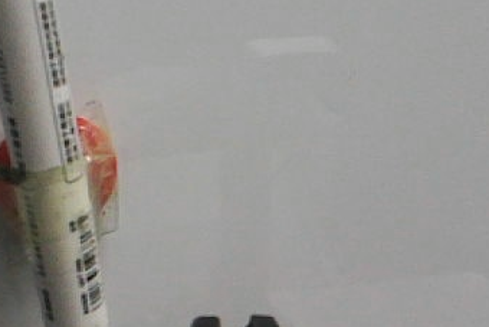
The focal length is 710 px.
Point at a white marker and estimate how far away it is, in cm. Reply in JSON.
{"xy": [32, 123], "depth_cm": 14.6}
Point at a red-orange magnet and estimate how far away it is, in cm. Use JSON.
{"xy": [105, 172], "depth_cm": 17.3}
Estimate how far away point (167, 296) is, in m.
0.21
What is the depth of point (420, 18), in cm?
22.2
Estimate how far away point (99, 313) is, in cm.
16.9
